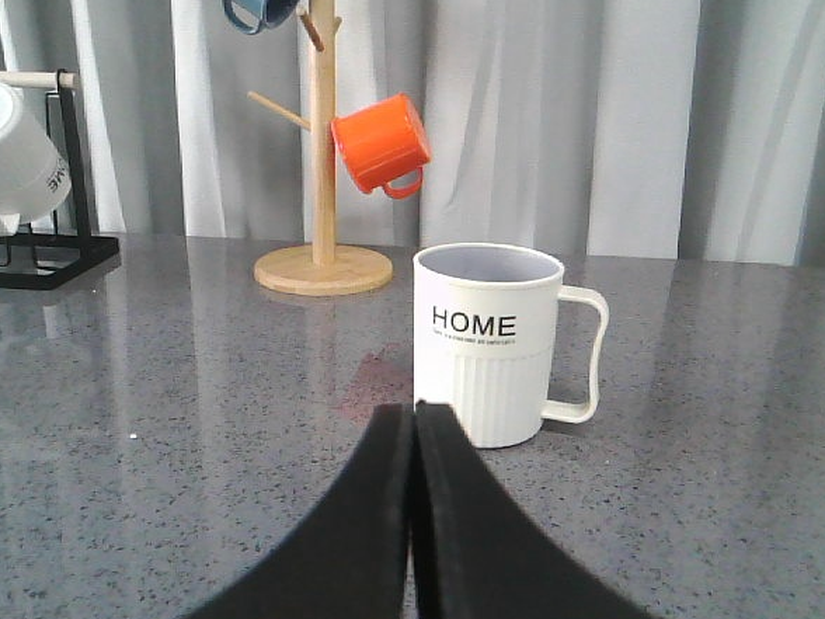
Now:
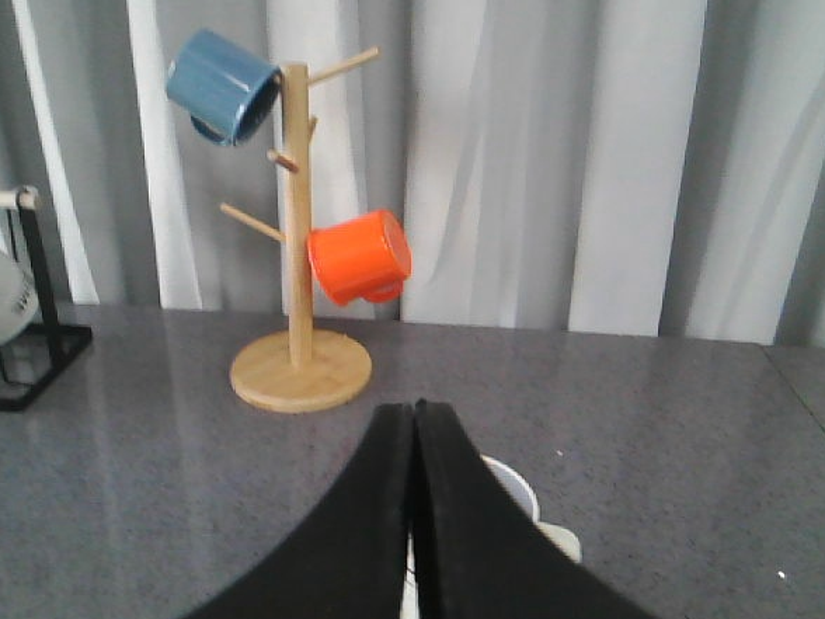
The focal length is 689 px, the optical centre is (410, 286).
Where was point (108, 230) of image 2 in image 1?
[137, 156]
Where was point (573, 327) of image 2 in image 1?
[592, 252]
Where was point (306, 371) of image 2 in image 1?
[328, 266]
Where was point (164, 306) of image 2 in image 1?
[188, 234]
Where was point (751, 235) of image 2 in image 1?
[766, 145]
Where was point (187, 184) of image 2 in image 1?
[215, 104]
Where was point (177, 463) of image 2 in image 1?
[199, 321]
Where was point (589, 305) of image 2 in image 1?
[608, 228]
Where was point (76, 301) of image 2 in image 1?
[103, 229]
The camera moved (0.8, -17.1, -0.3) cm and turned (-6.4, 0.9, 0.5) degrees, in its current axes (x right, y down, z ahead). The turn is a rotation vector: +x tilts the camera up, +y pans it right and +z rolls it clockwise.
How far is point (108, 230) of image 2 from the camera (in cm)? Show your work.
Same point in image 1: (137, 156)
Lens distortion: small
Without the rotation = (137, 156) rotated by (6.4, -0.9, -0.5) degrees = (115, 76)
Parallax in y = 76 − 230 = -154 px
Pixels from centre = 76 − 286 = -210 px
Depth = (focal length × move down − pixels from centre × move ahead) ÷ parallax = (689 × (-17.1) − (-210) × (-0.3)) ÷ (-154) = (-11781.9 − 63) ÷ (-154) = -11844.9 ÷ (-154) = 76.9 cm
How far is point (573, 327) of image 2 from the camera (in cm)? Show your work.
Same point in image 1: (592, 252)
Lens distortion: small
Without the rotation = (592, 252) rotated by (6.4, -0.9, -0.5) degrees = (582, 173)
Parallax in y = 173 − 327 = -154 px
Pixels from centre = 173 − 286 = -113 px
Depth = (focal length × move down − pixels from centre × move ahead) ÷ parallax = (689 × (-17.1) − (-113) × (-0.3)) ÷ (-154) = (-11781.9 − 33.9) ÷ (-154) = -11815.8 ÷ (-154) = 76.7 cm
